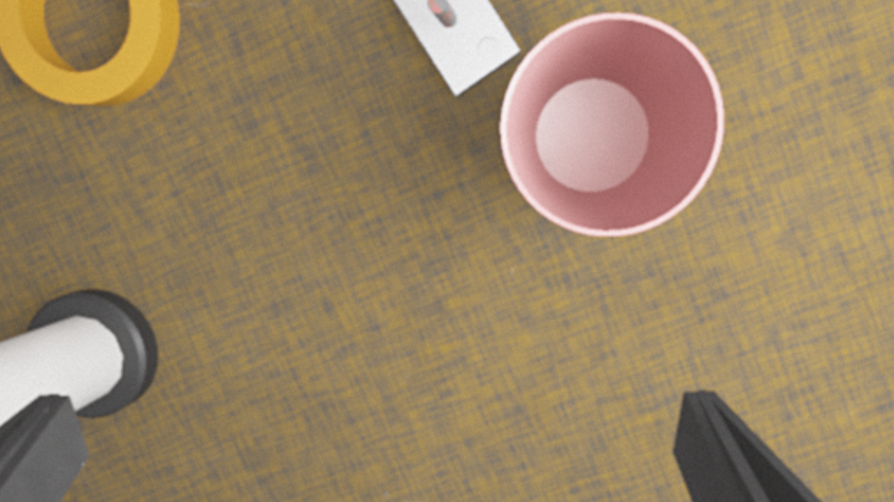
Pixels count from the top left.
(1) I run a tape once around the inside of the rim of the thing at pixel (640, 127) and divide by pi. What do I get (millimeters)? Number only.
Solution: 91
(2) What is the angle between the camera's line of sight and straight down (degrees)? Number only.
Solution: 11
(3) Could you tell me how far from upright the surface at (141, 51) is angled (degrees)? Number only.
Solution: 89
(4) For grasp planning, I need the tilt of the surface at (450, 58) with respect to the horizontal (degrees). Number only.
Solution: 0
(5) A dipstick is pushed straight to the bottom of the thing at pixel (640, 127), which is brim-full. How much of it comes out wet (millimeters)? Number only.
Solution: 138
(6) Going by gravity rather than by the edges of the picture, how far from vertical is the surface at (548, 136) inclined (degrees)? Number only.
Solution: 90
